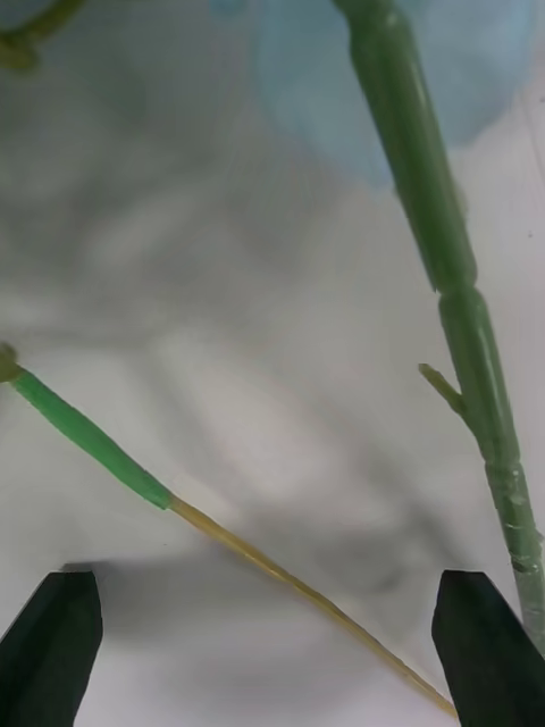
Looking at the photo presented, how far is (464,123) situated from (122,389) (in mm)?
82

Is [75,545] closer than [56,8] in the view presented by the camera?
No

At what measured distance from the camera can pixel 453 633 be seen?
101 millimetres

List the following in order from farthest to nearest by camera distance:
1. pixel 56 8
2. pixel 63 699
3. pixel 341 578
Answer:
pixel 341 578 → pixel 63 699 → pixel 56 8

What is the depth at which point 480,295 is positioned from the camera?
0.297ft

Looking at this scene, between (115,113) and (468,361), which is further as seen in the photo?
(468,361)

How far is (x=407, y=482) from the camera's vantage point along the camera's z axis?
10.5cm

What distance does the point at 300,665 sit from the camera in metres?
0.122

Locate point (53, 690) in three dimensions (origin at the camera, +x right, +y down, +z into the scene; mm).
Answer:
(-43, 65, 88)

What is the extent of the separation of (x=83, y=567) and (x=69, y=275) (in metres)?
0.068

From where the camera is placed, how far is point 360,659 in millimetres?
123

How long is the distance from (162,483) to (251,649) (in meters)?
0.057

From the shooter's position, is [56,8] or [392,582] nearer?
[56,8]

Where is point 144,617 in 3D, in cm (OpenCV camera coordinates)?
(-3.1, 6.4, 11.0)

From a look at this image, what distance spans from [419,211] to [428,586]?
0.095 meters

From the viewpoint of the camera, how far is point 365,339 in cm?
9.2

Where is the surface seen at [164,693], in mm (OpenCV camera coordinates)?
(-29, 90, 120)

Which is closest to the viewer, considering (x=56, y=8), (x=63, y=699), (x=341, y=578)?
(x=56, y=8)

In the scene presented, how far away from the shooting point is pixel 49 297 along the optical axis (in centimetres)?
8.3

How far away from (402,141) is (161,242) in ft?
0.156

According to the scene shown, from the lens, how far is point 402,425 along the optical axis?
10.0cm

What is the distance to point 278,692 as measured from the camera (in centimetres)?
12.4

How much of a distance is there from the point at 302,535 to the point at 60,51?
4.21 inches
